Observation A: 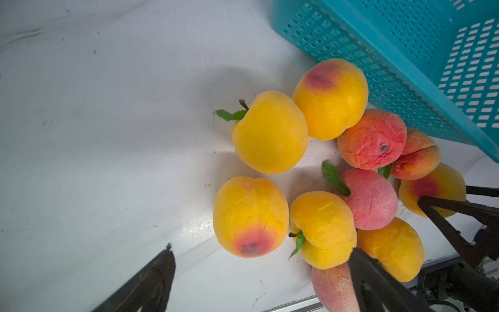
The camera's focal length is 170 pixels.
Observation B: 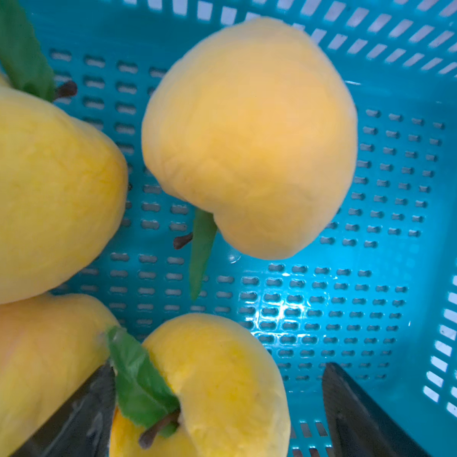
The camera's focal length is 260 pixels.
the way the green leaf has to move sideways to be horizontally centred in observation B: right.
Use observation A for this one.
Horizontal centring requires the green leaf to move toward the left.
